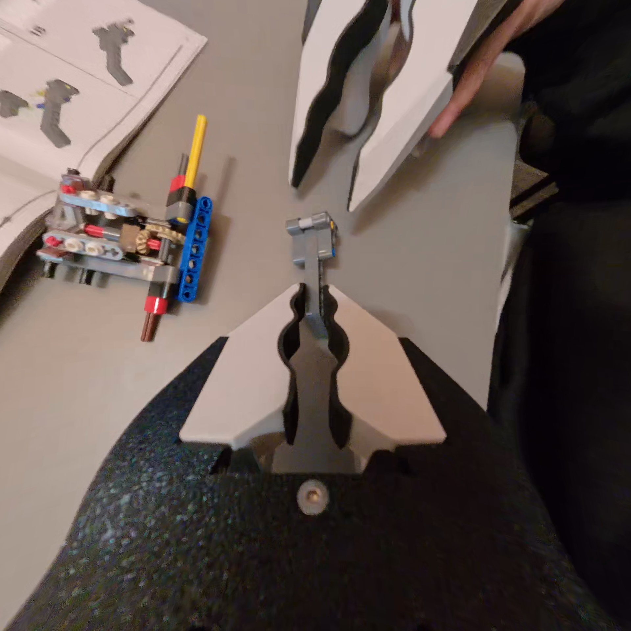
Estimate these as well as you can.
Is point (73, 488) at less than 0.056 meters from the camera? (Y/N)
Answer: N.
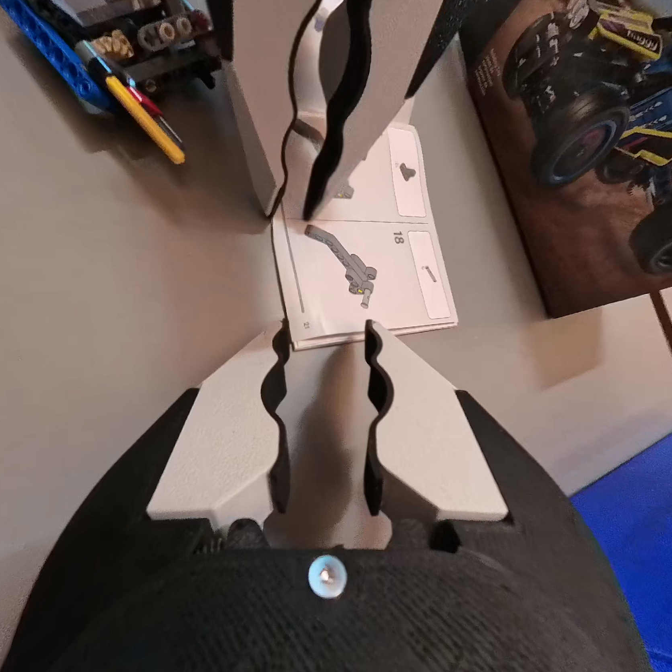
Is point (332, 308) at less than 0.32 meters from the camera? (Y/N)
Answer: Y.
